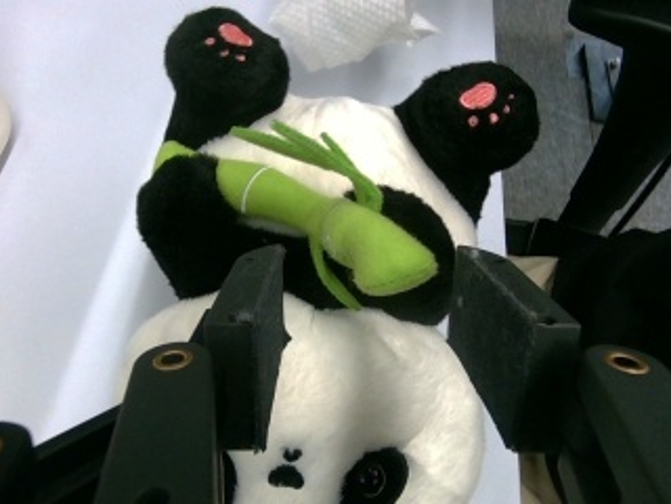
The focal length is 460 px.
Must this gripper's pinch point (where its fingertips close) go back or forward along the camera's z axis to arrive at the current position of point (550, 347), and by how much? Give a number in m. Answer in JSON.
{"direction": "back", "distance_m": 0.043}

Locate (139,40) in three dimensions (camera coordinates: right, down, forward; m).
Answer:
(-0.144, -0.155, 0.331)

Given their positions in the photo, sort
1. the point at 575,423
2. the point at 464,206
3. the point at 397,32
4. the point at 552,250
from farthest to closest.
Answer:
the point at 552,250 → the point at 397,32 → the point at 464,206 → the point at 575,423

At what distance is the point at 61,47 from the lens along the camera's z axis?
0.323 meters

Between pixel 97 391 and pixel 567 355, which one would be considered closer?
pixel 567 355

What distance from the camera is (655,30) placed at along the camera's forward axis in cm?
34.0

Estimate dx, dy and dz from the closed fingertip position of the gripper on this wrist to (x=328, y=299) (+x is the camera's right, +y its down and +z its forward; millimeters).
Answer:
(-11, 8, 37)

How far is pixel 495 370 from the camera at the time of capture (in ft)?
0.269

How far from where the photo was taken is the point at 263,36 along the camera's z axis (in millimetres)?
176

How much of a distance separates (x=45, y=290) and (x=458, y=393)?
227mm

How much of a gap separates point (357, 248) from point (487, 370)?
0.123 feet

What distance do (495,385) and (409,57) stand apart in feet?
1.028

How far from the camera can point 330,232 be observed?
122 millimetres

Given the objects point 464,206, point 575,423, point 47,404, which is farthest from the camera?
point 47,404

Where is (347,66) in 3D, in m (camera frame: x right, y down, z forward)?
(0.008, -0.136, 0.334)

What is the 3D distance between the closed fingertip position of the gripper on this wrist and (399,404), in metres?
0.046

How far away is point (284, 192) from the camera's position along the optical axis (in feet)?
0.515

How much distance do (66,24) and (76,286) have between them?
212 millimetres

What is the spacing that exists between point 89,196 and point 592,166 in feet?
1.594

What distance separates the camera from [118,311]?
24.9cm

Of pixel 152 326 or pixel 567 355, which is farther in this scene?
pixel 152 326

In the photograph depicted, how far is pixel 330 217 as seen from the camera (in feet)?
0.418

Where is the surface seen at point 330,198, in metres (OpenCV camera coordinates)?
(-0.002, -0.017, 0.147)

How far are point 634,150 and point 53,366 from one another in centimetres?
51.3

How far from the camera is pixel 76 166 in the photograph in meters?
0.284

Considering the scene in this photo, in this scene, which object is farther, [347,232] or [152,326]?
[152,326]

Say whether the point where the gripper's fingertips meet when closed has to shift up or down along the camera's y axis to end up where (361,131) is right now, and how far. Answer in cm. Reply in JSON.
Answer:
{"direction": "up", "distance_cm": 5.4}
